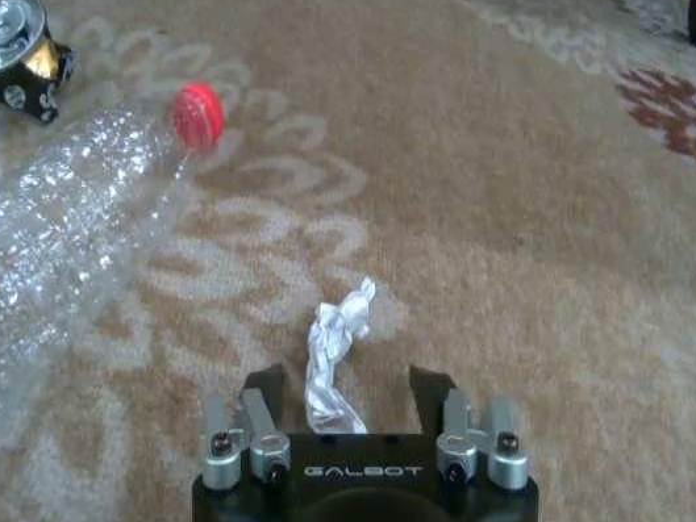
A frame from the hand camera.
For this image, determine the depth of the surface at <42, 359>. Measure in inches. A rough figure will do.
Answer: Around 7 inches.
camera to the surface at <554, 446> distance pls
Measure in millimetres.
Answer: The depth is 219 millimetres.
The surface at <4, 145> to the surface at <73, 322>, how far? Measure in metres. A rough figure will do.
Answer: About 0.13 metres apart.
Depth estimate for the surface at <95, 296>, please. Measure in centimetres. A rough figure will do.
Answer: I'd estimate 21 centimetres.
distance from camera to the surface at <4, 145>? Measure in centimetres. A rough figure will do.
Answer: That's 26 centimetres.
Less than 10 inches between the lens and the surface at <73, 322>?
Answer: Yes.
